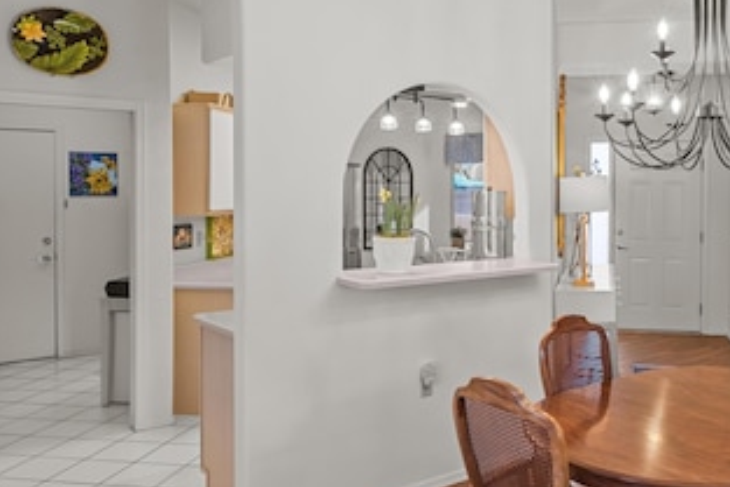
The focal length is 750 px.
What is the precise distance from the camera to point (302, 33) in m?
3.21

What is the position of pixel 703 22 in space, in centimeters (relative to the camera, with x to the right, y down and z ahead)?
(130, -85, 270)

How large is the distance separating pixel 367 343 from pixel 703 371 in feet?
4.81

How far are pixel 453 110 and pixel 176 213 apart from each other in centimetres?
410

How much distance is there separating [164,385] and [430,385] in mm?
2033

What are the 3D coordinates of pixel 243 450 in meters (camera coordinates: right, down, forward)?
(-0.47, 0.84, 3.18)

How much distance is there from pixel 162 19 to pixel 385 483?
3254 millimetres

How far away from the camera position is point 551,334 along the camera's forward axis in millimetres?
2874

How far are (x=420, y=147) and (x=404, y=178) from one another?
43cm

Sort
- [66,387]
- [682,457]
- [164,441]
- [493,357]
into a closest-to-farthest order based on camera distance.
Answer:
1. [682,457]
2. [493,357]
3. [164,441]
4. [66,387]

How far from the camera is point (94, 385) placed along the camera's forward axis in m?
6.13

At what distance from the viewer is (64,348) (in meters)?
7.18

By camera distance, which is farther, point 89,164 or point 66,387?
point 89,164

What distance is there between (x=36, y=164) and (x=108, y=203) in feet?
2.22

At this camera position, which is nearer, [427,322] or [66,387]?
[427,322]

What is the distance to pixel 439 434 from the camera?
3716mm

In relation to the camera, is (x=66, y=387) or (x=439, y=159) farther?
(x=439, y=159)

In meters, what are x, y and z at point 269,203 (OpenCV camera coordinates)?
(-0.37, -0.17, 3.17)

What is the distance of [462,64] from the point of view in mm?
3685

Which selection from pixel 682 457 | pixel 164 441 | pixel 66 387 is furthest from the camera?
pixel 66 387

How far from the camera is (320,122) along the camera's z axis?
3273 millimetres

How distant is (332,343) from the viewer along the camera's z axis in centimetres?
336

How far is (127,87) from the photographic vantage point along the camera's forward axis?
4.89m
